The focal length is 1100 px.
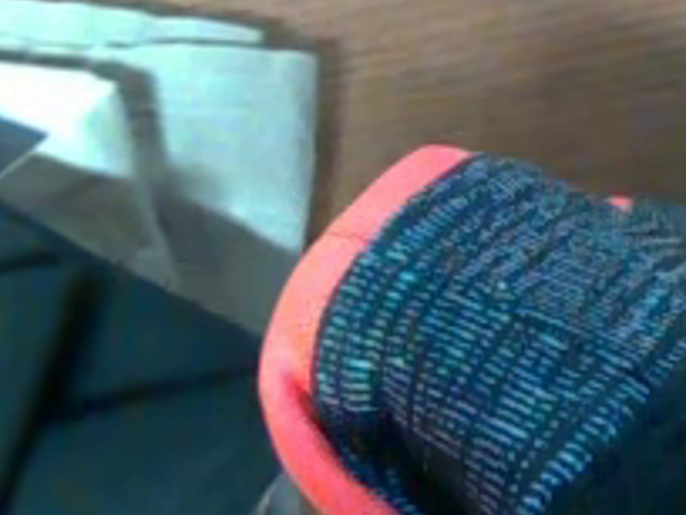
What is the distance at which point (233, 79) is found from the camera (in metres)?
0.329

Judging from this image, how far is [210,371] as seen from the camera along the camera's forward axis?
0.250m

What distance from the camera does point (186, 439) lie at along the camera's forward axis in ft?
0.778

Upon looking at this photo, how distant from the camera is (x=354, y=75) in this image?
372 millimetres

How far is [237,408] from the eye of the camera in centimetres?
24.2

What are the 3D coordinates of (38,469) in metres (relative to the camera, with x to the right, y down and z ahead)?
(-0.060, 0.043, 0.231)

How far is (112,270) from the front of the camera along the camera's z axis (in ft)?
0.845

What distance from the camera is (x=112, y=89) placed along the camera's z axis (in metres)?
0.310

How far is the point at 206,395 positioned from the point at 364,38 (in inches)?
6.80

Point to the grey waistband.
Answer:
(522,355)

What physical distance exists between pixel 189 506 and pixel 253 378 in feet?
0.098

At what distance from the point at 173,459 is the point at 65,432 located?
22 mm

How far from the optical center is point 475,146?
1.163 ft

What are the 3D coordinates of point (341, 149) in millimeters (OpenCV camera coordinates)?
(1, -35, 365)
